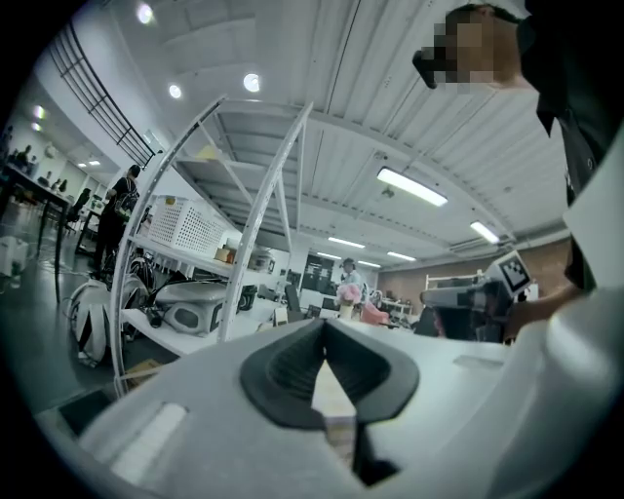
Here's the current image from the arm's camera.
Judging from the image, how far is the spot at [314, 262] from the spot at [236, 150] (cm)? ~424.1 centimeters
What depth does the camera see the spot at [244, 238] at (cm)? 43.1 centimeters.
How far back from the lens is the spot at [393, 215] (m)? 3.240 meters from the camera.
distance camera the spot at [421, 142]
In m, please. Close to 1.421 meters.
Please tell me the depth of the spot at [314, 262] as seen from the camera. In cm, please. 496.6 centimeters or so.
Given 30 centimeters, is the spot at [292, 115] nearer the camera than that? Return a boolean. False
